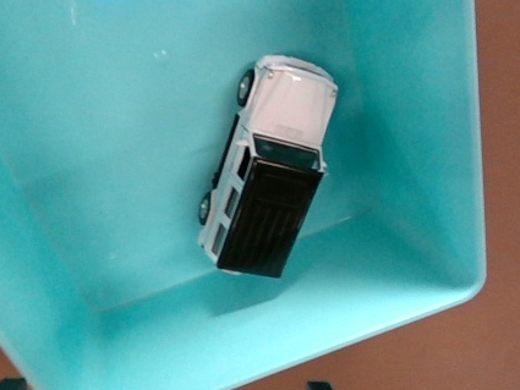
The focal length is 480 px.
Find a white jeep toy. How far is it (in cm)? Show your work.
Location: (255, 206)
Edges: (235, 271), (303, 61)
Apparent span = sqrt((303 - 235)^2 + (271 - 61)^2) = 221 px
Real span ≈ 12.8 cm
Distance from the camera = focal length * real span / apparent span = 480 * 12.8 / 221 = 27.8 cm
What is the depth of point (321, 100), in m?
0.267
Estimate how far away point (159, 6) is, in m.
0.258
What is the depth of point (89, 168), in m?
0.293
